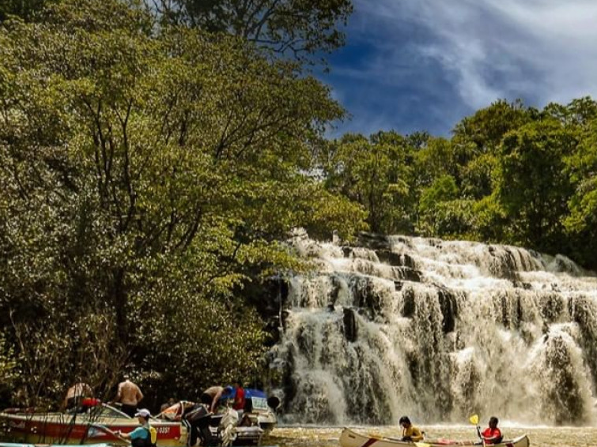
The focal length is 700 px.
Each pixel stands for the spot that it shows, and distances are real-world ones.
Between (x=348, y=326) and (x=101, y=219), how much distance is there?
10079mm

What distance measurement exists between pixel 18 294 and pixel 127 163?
3816 mm

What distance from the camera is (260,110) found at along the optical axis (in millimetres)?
19871

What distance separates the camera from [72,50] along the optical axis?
1712 cm

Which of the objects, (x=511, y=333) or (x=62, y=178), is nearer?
(x=62, y=178)

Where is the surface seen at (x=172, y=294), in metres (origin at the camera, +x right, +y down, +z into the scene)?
(-2.75, 1.58, 16.03)

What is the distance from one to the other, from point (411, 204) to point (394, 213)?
13.8 feet

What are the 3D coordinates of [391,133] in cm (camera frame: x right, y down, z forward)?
(893, -874, 6707)

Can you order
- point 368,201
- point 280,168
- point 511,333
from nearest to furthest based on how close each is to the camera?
point 280,168
point 511,333
point 368,201

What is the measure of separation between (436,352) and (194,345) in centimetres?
1101

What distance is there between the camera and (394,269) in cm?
2978

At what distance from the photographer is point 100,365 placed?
47.0ft

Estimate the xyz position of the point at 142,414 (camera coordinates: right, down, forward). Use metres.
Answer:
(-2.60, 3.22, 12.33)

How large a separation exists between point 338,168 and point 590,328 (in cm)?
2482

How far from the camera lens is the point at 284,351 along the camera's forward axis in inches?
919

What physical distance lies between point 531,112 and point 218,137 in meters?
41.3

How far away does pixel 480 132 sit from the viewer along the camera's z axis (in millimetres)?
57684

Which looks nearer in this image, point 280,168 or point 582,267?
point 280,168

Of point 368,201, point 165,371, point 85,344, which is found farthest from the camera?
point 368,201

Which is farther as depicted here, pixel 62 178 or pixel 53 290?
pixel 62 178

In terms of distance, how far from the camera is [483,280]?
1179 inches

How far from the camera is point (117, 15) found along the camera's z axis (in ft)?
67.4

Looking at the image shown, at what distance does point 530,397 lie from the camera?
23596mm
